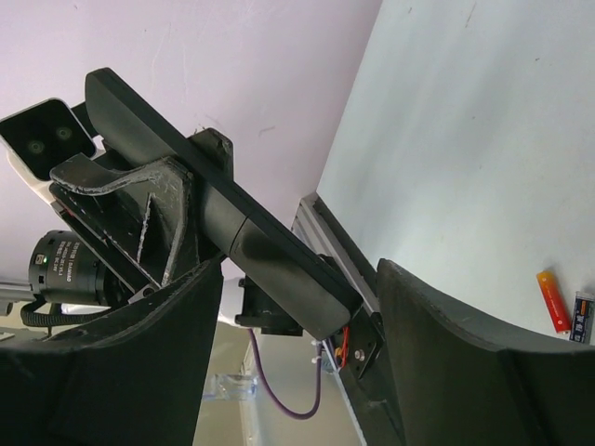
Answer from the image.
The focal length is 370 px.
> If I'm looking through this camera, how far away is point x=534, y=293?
275 mm
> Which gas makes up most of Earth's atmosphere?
Nitrogen
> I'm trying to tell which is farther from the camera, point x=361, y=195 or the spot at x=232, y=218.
Point x=361, y=195
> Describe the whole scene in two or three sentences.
A wrist-mounted view looks past dark gripper fingers toward a pale work surface. On the left is black and white mechanical equipment with a long dark bar and some cabling. Two small cylindrical items, one of them reddish-orange, lie near the right edge.
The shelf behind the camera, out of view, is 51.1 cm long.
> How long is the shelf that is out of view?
51.1 cm
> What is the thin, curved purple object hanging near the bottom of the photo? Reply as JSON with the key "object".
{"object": "cable"}
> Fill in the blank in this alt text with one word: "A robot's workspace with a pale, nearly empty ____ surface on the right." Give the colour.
White
